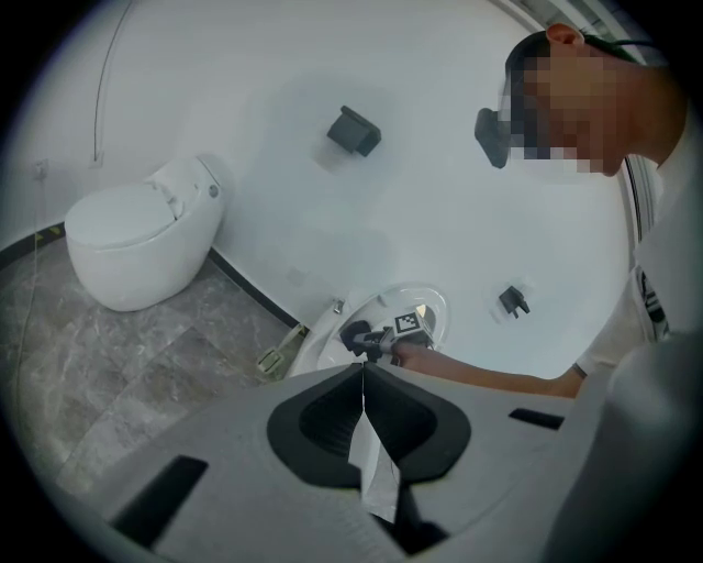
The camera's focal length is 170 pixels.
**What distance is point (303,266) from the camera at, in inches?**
32.9 inches

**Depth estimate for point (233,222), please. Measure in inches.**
30.9 inches

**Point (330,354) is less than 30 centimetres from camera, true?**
no

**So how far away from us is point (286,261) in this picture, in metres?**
0.835 metres

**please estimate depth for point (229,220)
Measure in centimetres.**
78.0 centimetres

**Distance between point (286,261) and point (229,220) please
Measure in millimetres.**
434 millimetres

